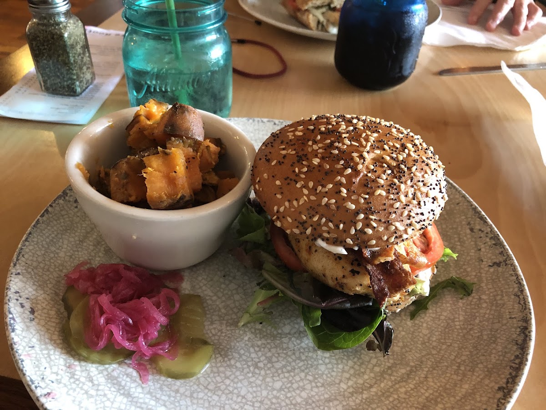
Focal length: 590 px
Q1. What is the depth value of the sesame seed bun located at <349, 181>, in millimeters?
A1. I'd say 311 mm.

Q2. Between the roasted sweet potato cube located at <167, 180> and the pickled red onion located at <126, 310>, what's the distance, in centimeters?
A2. They're about 7.2 cm apart.

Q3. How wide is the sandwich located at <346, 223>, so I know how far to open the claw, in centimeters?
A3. Approximately 10.9 cm.

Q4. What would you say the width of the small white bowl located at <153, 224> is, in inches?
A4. About 3.9 in.

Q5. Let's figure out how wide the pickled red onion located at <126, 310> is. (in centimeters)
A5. That'd be about 5.2 cm.

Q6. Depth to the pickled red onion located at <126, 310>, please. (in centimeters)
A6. It's roughly 31.3 cm from the lens.

